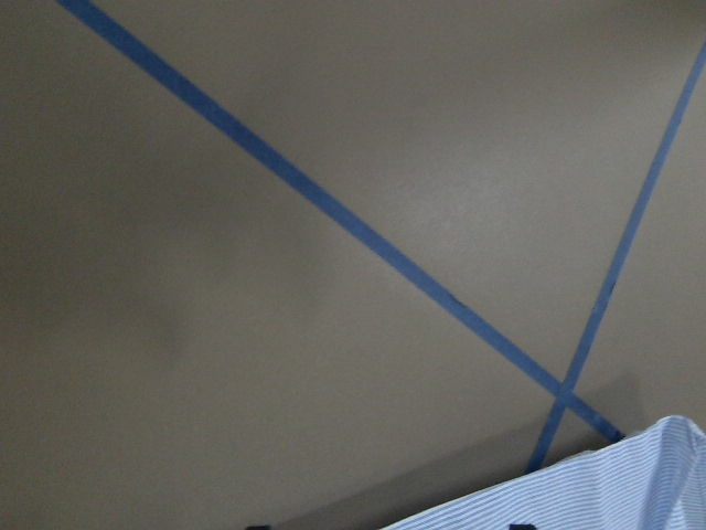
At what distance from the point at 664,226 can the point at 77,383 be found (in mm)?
393

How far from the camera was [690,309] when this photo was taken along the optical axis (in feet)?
1.272

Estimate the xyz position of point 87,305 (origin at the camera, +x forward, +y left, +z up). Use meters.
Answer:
(0.214, 0.111, -0.016)

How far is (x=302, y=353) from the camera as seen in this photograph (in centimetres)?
25.1

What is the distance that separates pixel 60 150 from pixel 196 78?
6.8 cm

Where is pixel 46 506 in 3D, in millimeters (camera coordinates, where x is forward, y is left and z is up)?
(202, 122, -94)

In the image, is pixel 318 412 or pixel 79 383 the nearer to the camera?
pixel 79 383

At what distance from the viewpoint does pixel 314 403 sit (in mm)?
252

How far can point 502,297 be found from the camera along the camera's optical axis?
0.307 m

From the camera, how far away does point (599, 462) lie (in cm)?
31.7

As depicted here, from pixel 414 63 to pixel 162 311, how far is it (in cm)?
19.2

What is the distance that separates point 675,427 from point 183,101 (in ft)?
1.210

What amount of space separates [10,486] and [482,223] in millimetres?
262

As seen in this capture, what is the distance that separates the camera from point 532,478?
0.294 meters

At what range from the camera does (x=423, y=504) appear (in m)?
0.272

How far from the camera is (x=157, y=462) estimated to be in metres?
0.221

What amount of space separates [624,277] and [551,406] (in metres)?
0.111

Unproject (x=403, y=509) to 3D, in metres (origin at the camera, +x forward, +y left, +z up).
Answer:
(0.268, -0.026, -0.126)

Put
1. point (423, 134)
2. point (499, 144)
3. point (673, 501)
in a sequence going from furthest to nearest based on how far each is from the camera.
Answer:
1. point (673, 501)
2. point (499, 144)
3. point (423, 134)

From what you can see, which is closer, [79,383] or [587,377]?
[79,383]

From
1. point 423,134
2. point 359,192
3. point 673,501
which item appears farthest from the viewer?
point 673,501

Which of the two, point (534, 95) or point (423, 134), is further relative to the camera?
point (534, 95)

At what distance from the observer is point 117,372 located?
217mm
